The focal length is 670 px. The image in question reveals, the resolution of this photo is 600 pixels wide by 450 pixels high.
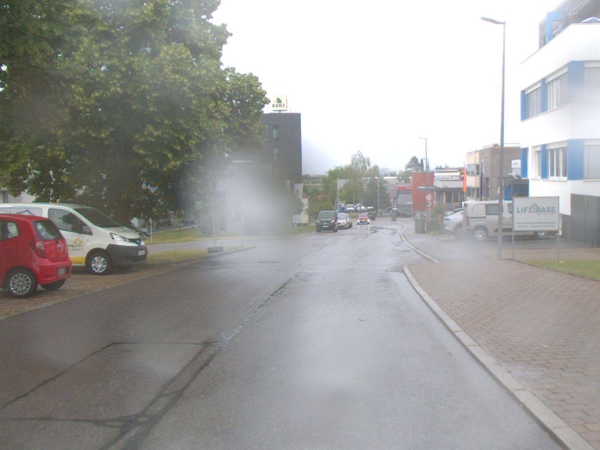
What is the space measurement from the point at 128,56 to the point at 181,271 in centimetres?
551

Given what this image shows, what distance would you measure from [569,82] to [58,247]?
2322 centimetres

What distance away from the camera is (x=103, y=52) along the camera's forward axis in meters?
17.5

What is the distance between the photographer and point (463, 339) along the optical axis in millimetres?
8383

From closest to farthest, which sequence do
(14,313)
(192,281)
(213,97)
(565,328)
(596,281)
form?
(565,328) < (14,313) < (596,281) < (192,281) < (213,97)

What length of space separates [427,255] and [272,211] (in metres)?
24.4

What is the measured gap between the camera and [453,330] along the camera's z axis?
903 cm

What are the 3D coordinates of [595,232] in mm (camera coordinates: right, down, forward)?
(11595, 288, 25722)

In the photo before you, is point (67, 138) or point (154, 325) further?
point (67, 138)

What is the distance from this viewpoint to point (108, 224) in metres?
18.6

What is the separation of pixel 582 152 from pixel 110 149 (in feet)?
65.8

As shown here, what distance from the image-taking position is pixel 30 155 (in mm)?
18921

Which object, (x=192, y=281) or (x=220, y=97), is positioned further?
(x=220, y=97)

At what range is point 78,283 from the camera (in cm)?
1591

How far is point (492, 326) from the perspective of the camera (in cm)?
898

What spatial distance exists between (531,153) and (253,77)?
67.6ft

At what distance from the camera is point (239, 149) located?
875 inches

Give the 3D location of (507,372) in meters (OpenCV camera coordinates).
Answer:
(2.04, 1.39, 6.51)

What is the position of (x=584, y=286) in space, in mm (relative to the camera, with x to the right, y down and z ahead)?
(5450, 1115, 12545)

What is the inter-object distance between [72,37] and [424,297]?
756 cm

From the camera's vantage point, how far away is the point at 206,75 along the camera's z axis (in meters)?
17.2

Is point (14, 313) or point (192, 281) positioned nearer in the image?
point (14, 313)

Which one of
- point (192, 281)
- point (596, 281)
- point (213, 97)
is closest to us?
point (596, 281)
